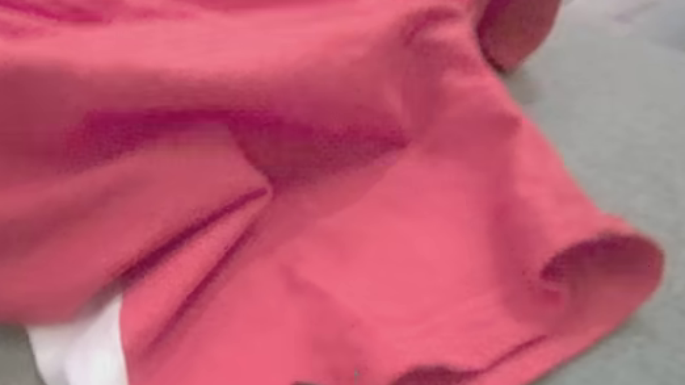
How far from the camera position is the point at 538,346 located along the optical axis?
0.563 ft

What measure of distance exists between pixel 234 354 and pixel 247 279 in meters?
0.024

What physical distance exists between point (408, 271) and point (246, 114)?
0.060 metres

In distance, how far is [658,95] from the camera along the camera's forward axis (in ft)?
1.012

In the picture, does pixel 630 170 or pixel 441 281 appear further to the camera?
pixel 630 170

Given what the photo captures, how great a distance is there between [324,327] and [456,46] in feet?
0.341

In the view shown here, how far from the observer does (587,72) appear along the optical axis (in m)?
0.318

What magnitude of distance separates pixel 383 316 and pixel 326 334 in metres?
0.016

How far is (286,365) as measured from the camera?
153 millimetres

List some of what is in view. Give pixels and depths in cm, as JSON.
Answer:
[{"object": "garment", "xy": [156, 133], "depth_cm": 16.6}]

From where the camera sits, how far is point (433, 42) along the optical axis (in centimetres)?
22.5

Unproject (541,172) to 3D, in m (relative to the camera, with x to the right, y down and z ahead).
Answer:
(0.051, -0.004, 0.201)

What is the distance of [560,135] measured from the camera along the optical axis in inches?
10.43

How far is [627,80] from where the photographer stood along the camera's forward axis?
318mm

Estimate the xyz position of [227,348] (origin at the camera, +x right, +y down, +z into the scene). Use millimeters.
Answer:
(-26, 37, 155)

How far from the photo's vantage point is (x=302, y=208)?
0.195m

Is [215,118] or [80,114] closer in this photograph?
[80,114]

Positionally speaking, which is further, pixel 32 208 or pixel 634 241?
pixel 634 241
